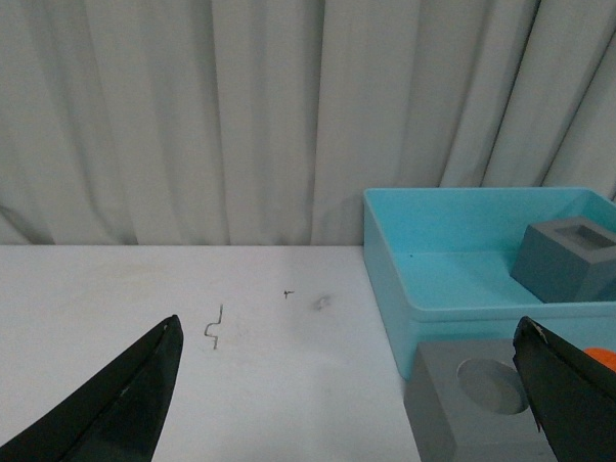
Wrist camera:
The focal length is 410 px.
The distance from the camera to the point at [304, 235] comes out to 601 mm.
The distance from the camera to the point at [404, 29] comes out to 437 mm.
The distance from the camera to the point at [314, 112] comes out to 494 mm.
